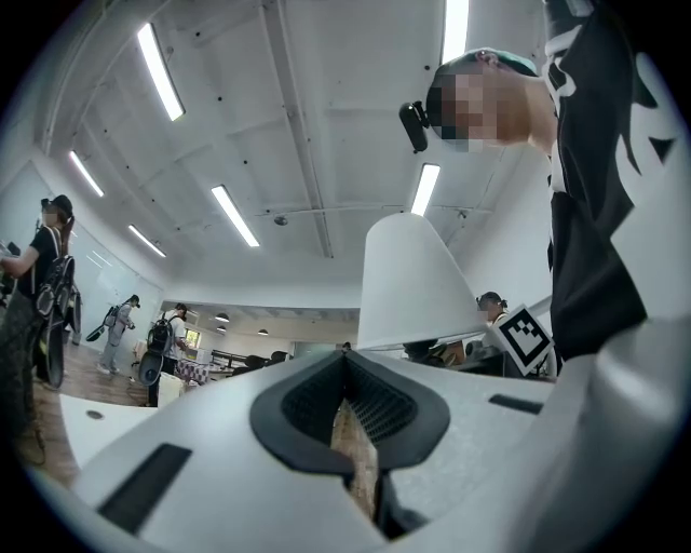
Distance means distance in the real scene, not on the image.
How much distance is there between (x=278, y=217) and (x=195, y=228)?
2744 mm

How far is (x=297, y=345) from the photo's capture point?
4955 millimetres

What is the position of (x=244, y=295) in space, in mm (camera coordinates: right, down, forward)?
(-2326, 464, 3408)

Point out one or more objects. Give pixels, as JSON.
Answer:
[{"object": "shade", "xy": [417, 286]}]

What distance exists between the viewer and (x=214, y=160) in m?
1.788

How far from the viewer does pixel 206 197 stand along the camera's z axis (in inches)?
91.92

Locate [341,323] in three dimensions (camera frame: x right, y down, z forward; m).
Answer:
(-0.109, 1.572, 5.179)

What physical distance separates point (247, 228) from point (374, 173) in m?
1.997

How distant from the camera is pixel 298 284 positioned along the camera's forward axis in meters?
3.468

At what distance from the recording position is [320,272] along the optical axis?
356.1 centimetres

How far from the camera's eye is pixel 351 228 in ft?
9.907

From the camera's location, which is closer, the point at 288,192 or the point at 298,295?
the point at 288,192

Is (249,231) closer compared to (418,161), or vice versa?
(418,161)

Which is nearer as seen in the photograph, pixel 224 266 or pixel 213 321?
pixel 224 266

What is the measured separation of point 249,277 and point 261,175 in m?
2.386

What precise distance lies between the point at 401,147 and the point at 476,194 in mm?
1573

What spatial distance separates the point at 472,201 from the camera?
2258 millimetres

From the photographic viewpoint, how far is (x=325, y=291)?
3.378m
